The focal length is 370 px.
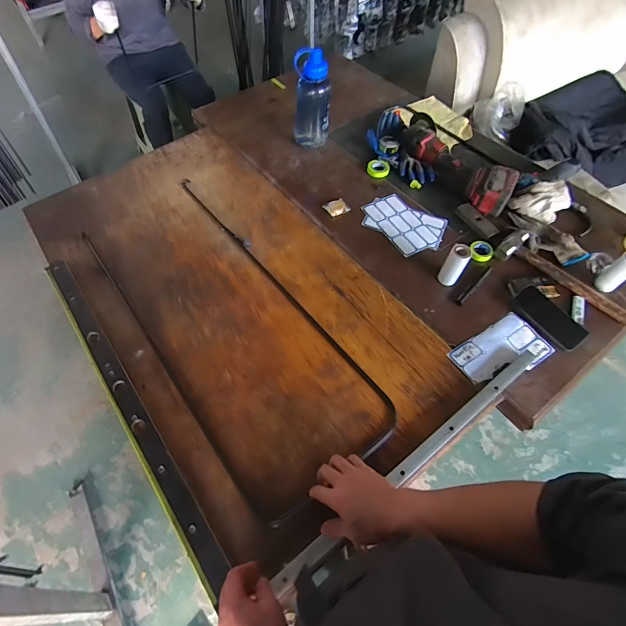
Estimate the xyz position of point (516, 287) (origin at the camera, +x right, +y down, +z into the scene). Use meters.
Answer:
(0.471, -0.061, 0.914)

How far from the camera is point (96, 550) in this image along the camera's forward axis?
1260 mm

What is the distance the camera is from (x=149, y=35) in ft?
5.901

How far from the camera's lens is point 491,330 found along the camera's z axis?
2.836 feet

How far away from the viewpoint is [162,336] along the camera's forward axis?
2.736 ft

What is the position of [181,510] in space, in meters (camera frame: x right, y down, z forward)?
(-0.235, 0.351, 0.655)

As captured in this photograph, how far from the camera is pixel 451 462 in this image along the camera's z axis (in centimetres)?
144.4

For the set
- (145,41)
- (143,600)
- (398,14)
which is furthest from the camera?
(398,14)

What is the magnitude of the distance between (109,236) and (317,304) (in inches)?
24.48

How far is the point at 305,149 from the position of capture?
1179 millimetres

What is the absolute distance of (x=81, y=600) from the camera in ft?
3.230

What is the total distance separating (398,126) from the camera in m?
1.170

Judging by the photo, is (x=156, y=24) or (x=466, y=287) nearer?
(x=466, y=287)

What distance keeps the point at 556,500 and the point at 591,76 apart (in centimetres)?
234.7

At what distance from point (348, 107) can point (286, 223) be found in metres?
0.677

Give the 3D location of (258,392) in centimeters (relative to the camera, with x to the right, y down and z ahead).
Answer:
(-11.7, 16.6, 78.1)

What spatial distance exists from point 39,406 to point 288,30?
249.2 centimetres

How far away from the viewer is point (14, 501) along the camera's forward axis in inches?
52.45

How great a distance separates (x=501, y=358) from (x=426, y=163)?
1.998ft

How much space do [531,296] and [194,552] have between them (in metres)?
0.873

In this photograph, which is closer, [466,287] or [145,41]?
[466,287]

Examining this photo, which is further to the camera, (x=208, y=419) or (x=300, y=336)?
(x=300, y=336)

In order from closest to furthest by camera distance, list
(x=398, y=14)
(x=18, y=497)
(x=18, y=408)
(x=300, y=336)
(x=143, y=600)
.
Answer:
(x=300, y=336) < (x=143, y=600) < (x=18, y=497) < (x=18, y=408) < (x=398, y=14)
